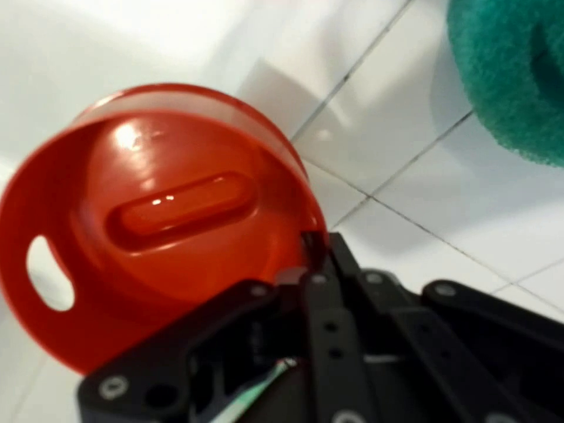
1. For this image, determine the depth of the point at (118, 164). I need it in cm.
It's 18 centimetres away.
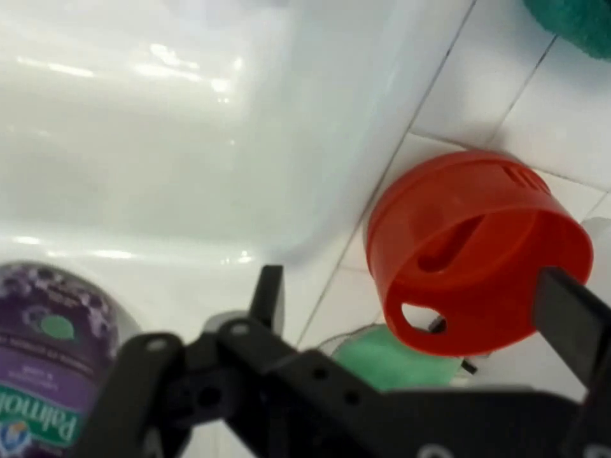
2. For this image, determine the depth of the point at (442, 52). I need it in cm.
It's 25 centimetres away.
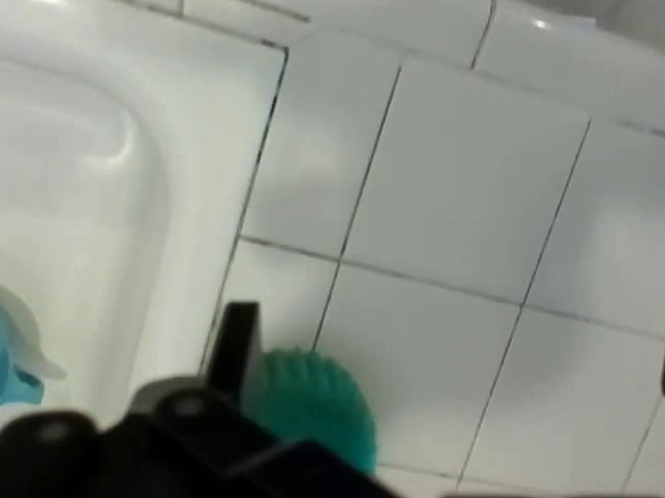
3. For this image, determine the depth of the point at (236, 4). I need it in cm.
It's 35 centimetres away.
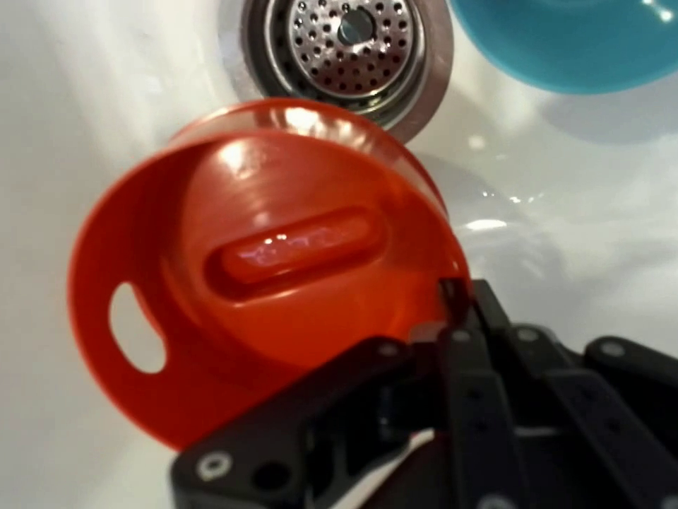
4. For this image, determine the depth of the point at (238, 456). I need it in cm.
It's 9 centimetres away.
